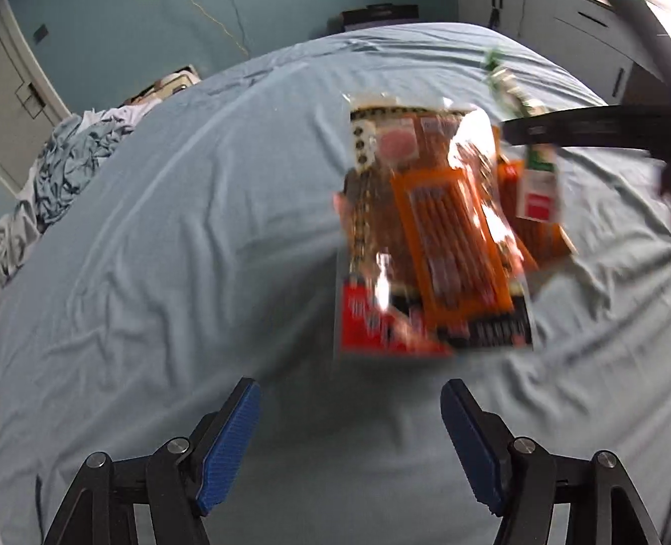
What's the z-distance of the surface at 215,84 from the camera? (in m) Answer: about 0.717 m
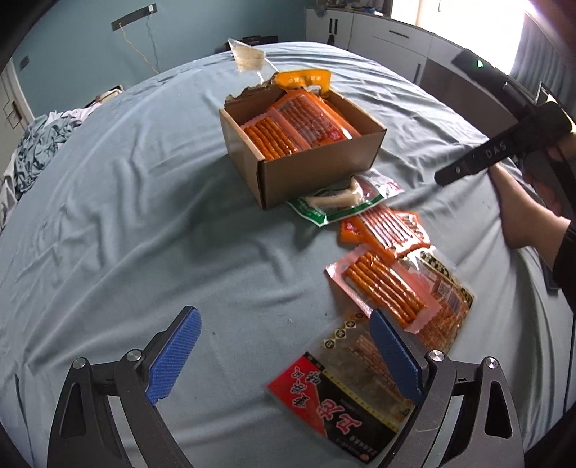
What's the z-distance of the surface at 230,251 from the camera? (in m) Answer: about 0.233 m
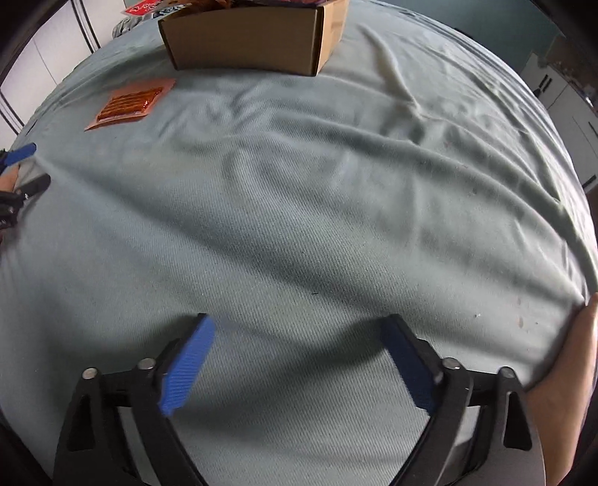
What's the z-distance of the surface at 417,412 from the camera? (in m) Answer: about 0.115 m
